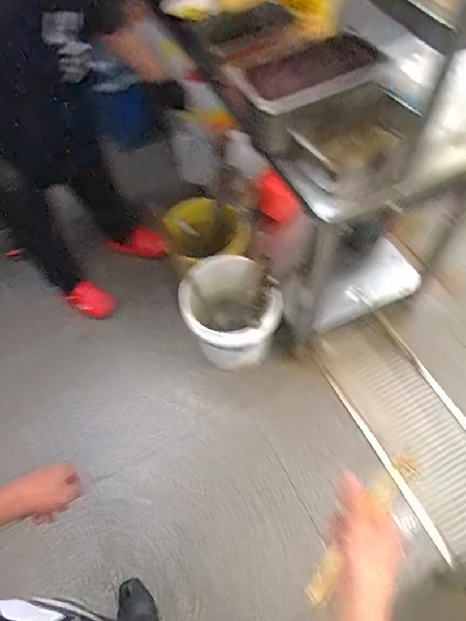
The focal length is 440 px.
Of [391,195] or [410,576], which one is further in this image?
[410,576]

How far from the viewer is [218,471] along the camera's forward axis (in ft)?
4.67

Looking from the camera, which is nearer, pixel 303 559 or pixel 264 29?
pixel 264 29

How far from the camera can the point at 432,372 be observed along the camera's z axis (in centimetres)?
162.6

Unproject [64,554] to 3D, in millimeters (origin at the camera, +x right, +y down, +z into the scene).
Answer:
(-479, 692, 1261)

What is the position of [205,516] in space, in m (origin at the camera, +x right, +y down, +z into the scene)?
(-0.084, 0.633, 1.366)

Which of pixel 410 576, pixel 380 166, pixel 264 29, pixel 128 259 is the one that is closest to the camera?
pixel 380 166

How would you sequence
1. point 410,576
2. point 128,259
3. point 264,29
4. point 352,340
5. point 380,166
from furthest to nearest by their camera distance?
point 128,259 → point 352,340 → point 410,576 → point 264,29 → point 380,166

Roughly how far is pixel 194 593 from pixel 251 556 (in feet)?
0.61

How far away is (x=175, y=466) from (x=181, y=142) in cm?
114.3

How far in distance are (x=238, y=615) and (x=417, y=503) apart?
60.0cm

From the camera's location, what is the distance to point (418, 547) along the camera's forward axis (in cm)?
125.7

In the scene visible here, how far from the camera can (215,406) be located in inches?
58.07

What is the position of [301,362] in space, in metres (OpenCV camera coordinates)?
(0.229, 0.172, 1.481)

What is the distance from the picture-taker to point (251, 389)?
1490mm

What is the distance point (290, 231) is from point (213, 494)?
88.6 cm

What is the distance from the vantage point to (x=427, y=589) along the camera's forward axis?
1.22 meters

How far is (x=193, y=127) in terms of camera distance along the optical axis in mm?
1627

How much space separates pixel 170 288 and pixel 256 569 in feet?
3.35

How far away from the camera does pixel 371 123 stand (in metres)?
0.91

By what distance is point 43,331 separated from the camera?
169.1cm

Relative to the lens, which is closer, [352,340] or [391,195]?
[391,195]

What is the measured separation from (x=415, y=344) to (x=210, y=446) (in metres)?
0.84
